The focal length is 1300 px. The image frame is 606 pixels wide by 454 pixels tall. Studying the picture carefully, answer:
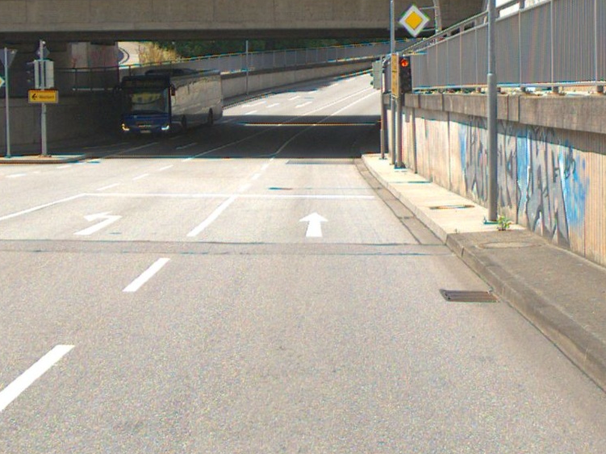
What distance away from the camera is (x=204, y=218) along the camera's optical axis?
21.9 meters

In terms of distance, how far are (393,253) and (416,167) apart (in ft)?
66.7

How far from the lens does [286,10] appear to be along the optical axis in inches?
2124

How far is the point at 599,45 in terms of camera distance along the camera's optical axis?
13.0 metres

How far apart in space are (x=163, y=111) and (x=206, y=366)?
185ft

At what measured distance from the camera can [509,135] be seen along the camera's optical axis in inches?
748

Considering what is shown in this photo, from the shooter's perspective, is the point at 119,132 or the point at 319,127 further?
the point at 319,127

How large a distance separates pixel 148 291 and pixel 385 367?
4338 millimetres

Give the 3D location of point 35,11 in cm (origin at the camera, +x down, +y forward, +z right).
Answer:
(-824, 5237, -1076)

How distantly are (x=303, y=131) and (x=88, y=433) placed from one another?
6305 centimetres

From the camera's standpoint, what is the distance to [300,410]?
716 centimetres

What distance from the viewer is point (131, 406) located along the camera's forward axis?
7284 mm

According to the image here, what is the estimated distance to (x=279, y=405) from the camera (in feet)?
23.9

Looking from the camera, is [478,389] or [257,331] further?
[257,331]

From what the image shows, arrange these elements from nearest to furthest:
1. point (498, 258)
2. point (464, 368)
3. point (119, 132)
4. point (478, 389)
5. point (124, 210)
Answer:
point (478, 389) → point (464, 368) → point (498, 258) → point (124, 210) → point (119, 132)

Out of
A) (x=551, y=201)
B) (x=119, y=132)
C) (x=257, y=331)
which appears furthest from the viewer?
(x=119, y=132)

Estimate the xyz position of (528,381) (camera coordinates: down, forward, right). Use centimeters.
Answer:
(91, 810, 139)

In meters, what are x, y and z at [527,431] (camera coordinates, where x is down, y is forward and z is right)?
(1.02, 6.88, 1.18)

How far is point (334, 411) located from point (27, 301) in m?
5.21

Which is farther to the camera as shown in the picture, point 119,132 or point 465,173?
point 119,132

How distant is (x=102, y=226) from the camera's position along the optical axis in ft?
65.9

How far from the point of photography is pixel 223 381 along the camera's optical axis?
321 inches

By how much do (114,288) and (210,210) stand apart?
36.9 ft
